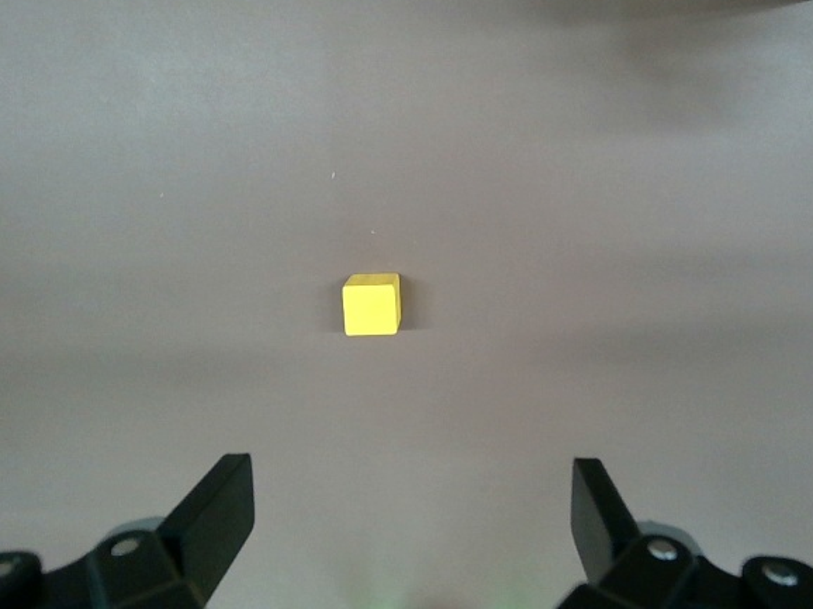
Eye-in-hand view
**Question:** Give the depth of the bright yellow block relative to the camera. Measure in cm.
**Answer:** 50.7

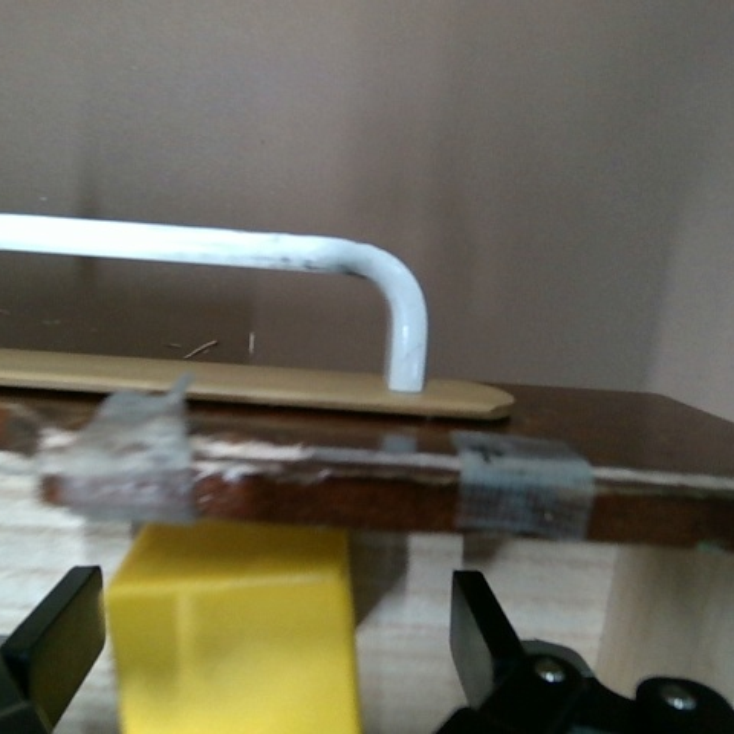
**Question:** Give the depth of the bright yellow block relative to the camera. Measure in cm.
**Answer:** 11.9

